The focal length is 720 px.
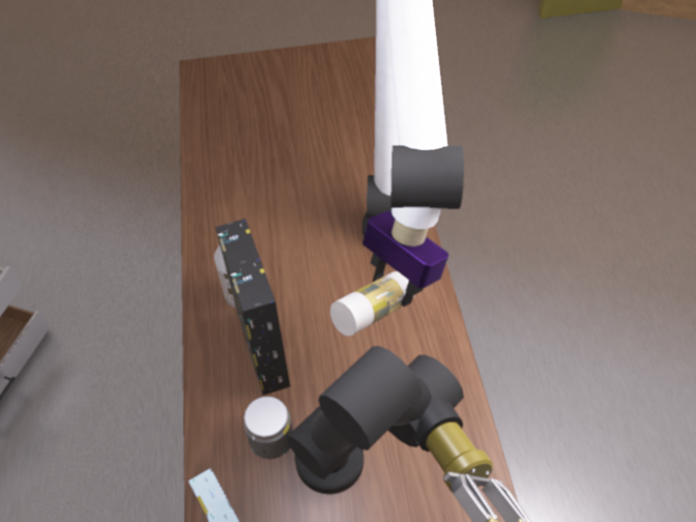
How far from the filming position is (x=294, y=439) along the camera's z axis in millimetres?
1214

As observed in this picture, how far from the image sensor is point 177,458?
214.2 centimetres

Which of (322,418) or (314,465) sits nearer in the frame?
(322,418)

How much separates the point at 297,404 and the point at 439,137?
2.034ft

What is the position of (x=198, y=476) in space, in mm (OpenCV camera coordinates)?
(-269, 388, 1290)

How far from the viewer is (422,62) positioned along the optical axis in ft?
3.605

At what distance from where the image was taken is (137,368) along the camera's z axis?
2.333 meters

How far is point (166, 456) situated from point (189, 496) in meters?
0.893

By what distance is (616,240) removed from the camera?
2616 millimetres

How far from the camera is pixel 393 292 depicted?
1200 millimetres

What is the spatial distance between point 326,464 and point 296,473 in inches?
5.93

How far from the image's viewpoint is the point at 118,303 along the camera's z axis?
8.172 feet

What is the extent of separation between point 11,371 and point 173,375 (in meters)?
0.514

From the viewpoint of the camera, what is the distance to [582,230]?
8.690 ft

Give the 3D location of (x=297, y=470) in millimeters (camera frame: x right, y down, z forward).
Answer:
(-91, 379, 1303)

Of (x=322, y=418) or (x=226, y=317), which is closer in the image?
(x=322, y=418)
